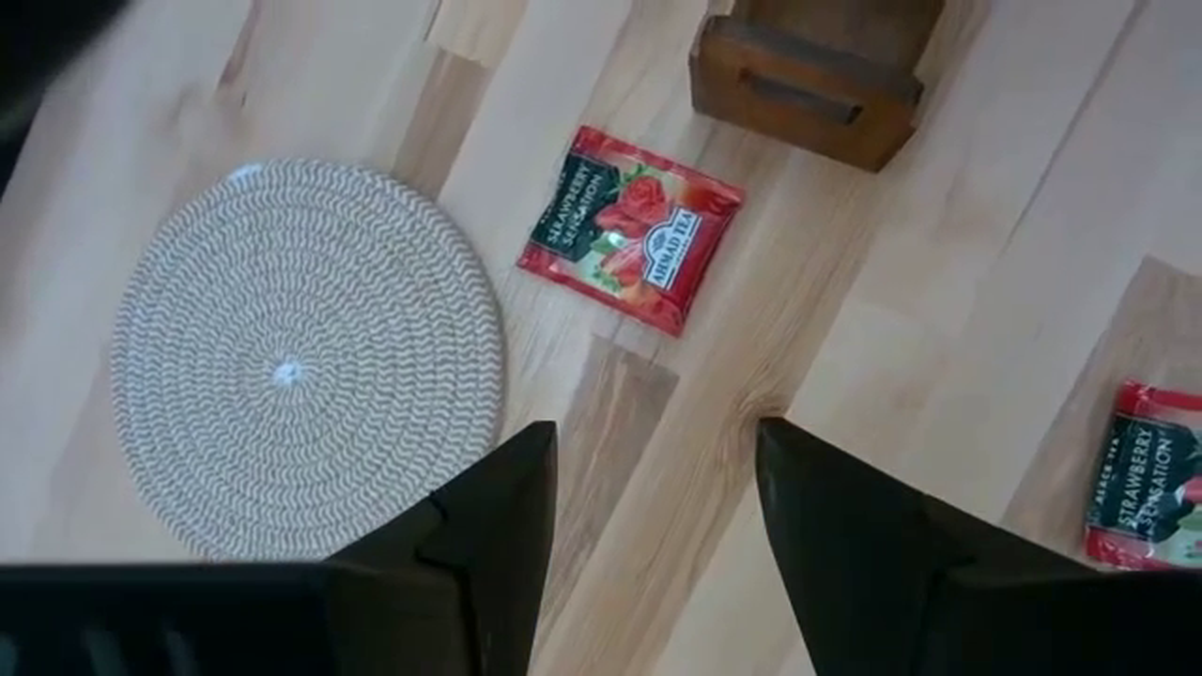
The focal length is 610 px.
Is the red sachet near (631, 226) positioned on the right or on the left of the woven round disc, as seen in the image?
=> Right
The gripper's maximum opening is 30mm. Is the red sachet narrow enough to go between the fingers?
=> No
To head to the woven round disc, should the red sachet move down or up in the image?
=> Down
